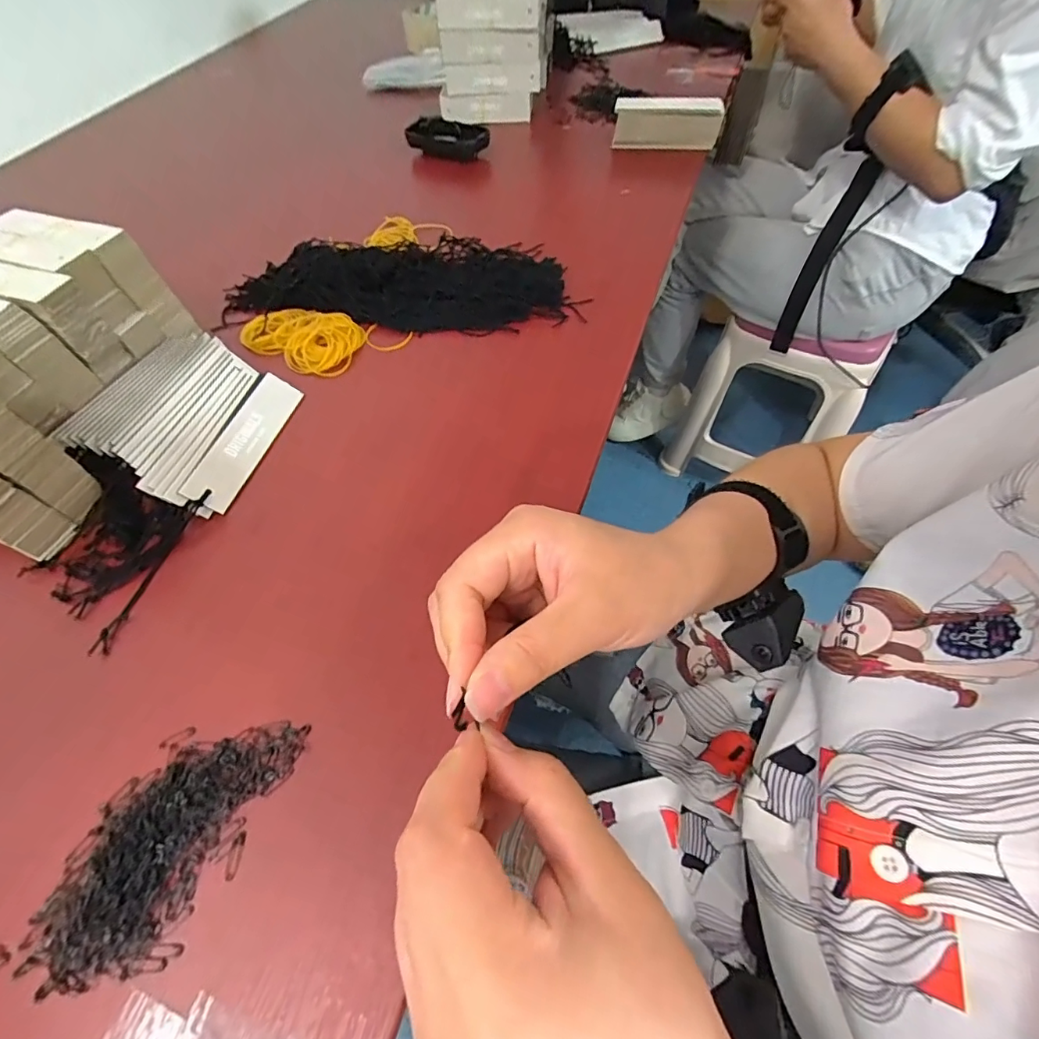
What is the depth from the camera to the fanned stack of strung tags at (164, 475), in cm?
37.2
